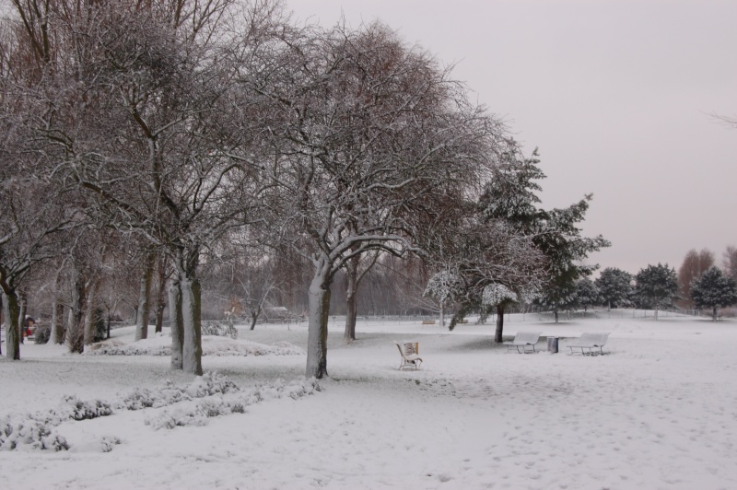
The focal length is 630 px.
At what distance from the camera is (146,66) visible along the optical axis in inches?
524

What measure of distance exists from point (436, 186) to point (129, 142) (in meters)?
7.84

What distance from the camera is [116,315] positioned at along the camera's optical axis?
56.5m

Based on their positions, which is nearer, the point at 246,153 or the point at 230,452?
the point at 230,452

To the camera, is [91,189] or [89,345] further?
[89,345]

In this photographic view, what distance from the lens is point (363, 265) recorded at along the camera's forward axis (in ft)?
117

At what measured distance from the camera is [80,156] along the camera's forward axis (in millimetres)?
12609

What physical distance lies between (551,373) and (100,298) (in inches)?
851

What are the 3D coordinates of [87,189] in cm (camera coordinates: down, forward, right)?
(-134, 1513, -676)

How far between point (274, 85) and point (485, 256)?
5.84 metres

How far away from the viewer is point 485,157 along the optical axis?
12805mm

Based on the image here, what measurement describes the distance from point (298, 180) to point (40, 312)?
131ft

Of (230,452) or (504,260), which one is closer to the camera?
(230,452)

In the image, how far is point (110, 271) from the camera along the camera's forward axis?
22.3 m

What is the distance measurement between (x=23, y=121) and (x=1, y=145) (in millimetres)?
1286

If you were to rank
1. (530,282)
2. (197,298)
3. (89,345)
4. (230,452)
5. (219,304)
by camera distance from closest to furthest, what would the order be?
(230,452) < (530,282) < (197,298) < (89,345) < (219,304)

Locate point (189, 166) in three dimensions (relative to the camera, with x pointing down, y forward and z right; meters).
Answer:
(-1.87, 14.90, -4.25)

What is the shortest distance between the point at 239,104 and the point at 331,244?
3.96 m

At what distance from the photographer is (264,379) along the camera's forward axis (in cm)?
1562

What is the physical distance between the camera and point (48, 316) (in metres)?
47.9

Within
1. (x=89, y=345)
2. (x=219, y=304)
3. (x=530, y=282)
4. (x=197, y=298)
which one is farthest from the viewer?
(x=219, y=304)

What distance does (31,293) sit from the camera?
32.0m

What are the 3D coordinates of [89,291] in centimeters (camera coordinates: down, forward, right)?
(203, 2739, -1216)
